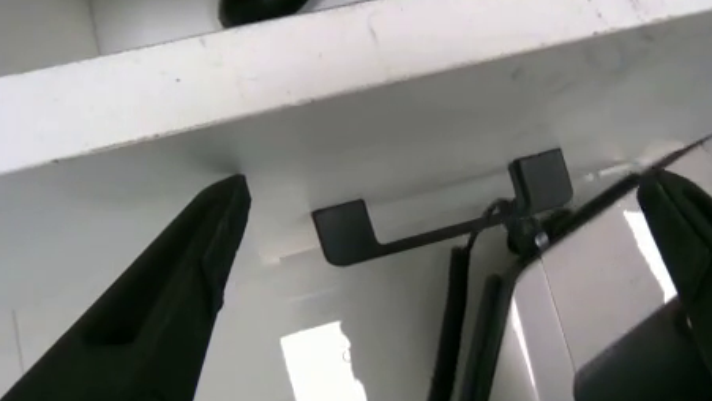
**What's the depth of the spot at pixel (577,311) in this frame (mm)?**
373 mm

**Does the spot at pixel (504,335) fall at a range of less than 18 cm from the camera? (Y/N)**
N

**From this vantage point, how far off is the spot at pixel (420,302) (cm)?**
57.0 cm

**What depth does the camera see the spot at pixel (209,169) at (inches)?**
4.7 in

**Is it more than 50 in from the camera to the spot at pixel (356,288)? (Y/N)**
N

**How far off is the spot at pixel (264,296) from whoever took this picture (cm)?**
55.9 cm

